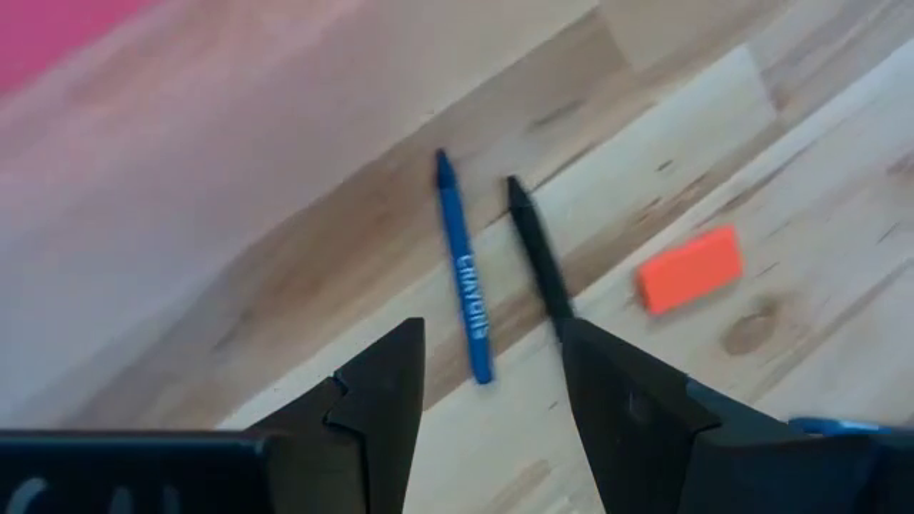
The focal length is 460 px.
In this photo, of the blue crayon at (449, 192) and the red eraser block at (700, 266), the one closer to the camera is the blue crayon.
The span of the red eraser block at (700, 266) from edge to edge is 2.3 centimetres.
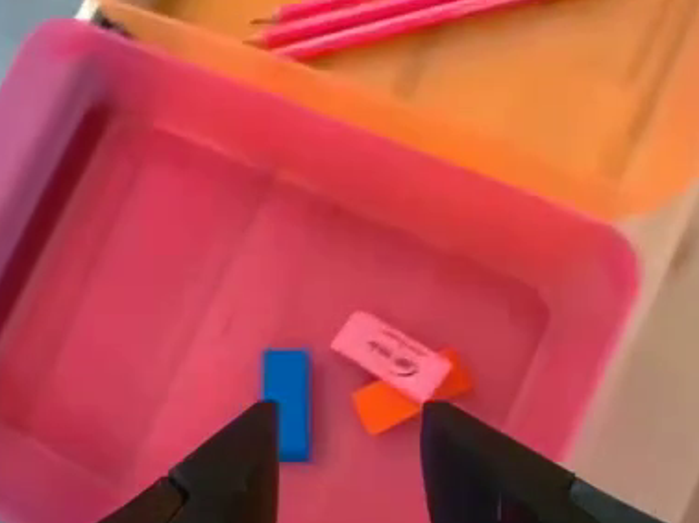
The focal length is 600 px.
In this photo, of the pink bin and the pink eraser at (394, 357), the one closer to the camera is the pink eraser.
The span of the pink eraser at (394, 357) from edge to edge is 2.1 centimetres.
